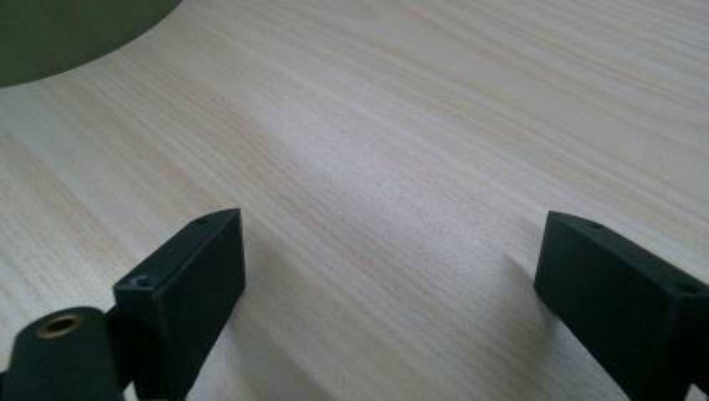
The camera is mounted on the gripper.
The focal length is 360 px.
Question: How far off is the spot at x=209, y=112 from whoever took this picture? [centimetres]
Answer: 13.5 centimetres

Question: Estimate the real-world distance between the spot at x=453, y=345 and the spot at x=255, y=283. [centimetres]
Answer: 5.8 centimetres

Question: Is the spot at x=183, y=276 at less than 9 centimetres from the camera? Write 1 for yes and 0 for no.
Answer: 1

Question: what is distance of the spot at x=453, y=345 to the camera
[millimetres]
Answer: 97 millimetres

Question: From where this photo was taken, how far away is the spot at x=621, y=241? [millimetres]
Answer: 72 millimetres

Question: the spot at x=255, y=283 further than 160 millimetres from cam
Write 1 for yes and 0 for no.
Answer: 0

